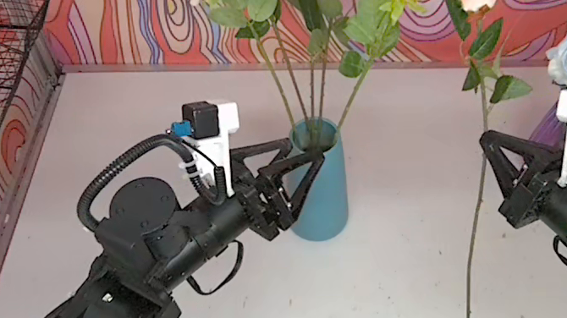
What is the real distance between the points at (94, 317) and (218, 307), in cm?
39.4
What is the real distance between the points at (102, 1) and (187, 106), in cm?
66.1
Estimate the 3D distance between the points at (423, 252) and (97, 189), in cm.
64.0
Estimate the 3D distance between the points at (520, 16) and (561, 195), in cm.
67.5
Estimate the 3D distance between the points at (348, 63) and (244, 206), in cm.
24.1
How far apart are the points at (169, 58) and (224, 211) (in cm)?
72.2
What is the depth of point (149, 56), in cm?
126.0
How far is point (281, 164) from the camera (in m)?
0.62
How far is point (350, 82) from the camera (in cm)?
78.0
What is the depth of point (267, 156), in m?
0.69
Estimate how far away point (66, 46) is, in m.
1.23
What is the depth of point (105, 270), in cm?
58.1
